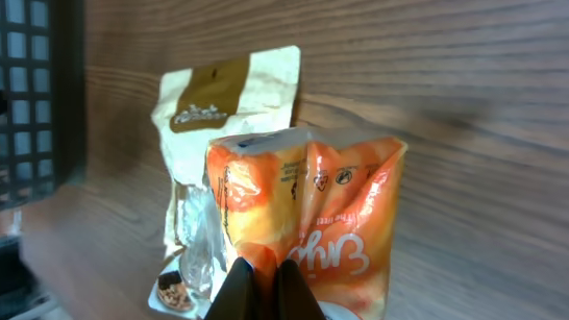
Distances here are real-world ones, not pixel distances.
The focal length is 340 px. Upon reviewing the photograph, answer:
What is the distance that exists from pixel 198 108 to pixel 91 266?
1.183ft

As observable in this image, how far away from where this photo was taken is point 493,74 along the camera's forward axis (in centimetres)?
16.5

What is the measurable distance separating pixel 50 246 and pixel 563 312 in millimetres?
691

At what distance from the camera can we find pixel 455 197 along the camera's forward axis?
0.18 meters

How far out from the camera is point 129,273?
412 mm

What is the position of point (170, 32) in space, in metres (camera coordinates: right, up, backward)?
(-0.107, 0.119, -0.309)

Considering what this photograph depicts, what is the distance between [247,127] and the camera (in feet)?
0.75

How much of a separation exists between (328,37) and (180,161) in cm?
15.4

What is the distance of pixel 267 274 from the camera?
8.4 centimetres

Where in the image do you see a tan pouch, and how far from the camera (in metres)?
(217, 107), 0.255 metres

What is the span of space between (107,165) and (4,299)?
10.401 feet

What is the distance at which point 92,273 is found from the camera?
1.583 ft

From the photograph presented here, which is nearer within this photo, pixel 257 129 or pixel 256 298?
pixel 256 298

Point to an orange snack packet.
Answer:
[342,212]

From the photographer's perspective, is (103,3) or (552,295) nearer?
(552,295)

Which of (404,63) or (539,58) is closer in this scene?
(539,58)

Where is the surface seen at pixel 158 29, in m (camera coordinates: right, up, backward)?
(-0.122, 0.126, -0.319)

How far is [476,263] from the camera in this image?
0.18 metres

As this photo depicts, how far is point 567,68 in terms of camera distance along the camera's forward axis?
0.489 feet
